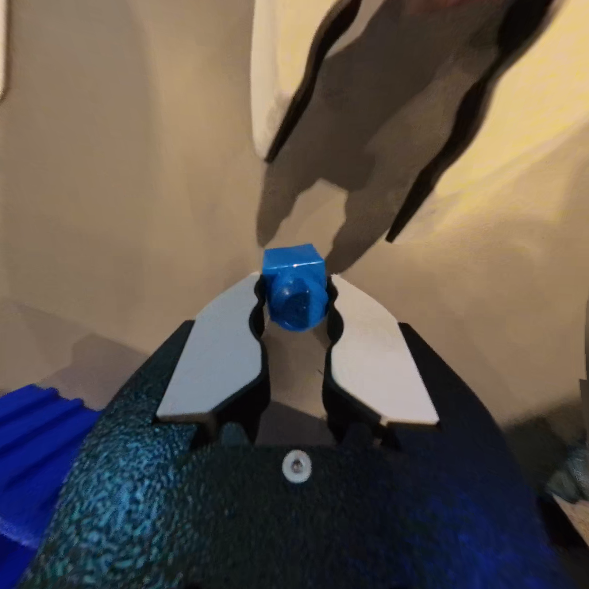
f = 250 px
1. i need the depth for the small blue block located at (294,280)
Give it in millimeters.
The camera sees the small blue block located at (294,280) at a depth of 110 mm.
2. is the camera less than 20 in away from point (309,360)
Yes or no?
yes
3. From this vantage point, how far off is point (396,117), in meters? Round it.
Seen from the camera, point (396,117) lies at a depth of 0.16 m.
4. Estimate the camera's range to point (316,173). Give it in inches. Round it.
The camera sees point (316,173) at a depth of 7 in.
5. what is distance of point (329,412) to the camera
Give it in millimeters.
In camera coordinates, point (329,412) has a depth of 77 mm.
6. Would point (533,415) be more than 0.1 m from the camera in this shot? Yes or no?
yes
